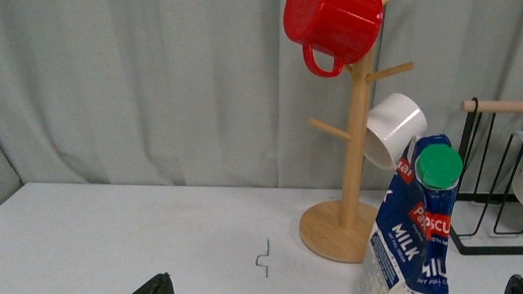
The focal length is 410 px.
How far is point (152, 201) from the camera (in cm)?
61.1
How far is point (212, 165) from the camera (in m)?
0.612
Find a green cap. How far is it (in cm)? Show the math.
Position in the image: (440, 165)
Edges: (416, 166), (462, 166)
Size in pixels = 462 - 416 = 46 px
True size ≈ 3.1 cm
Distance from the camera = focal length · true size / size in pixels = 410 · 3.1 / 46 = 27.6 cm
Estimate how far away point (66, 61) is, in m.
0.519
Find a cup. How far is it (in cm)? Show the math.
Position in the image: (331, 13)
Edges: (285, 9), (373, 42)
Size in pixels = √((373 - 285)² + (42 - 9)²) = 94 px
True size ≈ 9.0 cm
Distance from the camera = focal length · true size / size in pixels = 410 · 9.0 / 94 = 39.3 cm
